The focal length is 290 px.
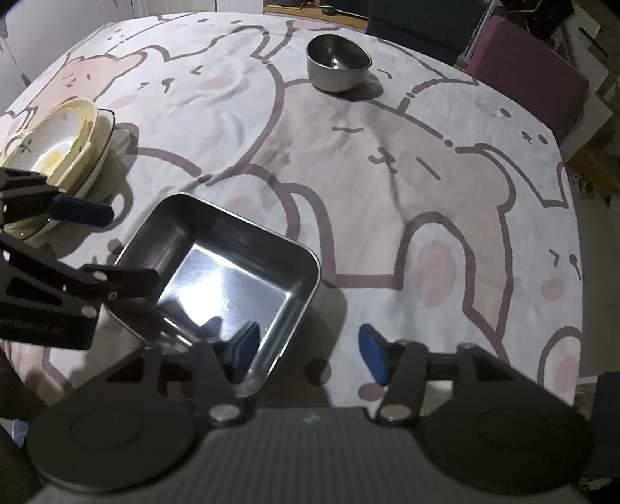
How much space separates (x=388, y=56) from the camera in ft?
1.26

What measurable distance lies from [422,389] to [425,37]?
3.887 ft

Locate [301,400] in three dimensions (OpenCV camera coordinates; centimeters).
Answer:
(-0.7, 10.2, 19.8)

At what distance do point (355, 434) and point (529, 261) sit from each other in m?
0.32

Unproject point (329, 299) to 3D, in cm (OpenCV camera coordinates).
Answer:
(1.5, 2.9, 22.8)

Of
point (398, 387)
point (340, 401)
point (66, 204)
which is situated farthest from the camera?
point (340, 401)

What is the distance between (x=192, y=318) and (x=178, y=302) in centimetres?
1.9

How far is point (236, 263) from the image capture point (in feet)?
0.75

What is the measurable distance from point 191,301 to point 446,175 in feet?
0.95

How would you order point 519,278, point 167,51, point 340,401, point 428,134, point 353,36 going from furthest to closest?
point 353,36
point 167,51
point 428,134
point 519,278
point 340,401

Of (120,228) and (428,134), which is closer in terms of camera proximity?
(120,228)

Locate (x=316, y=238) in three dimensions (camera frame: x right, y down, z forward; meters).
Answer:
(0.005, -0.021, 0.247)

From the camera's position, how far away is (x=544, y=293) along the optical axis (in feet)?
0.80

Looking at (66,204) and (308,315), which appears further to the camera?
(308,315)

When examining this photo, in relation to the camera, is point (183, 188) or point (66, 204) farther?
point (183, 188)

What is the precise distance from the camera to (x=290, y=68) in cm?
34.5

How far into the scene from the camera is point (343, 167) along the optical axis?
11.01 inches

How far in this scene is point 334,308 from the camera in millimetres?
226

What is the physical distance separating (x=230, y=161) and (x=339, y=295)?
17.1 centimetres

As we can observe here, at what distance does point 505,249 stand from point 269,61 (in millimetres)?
404

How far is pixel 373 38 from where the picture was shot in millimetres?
410

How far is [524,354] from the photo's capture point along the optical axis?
21.9 cm

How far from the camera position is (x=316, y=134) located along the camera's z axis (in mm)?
294
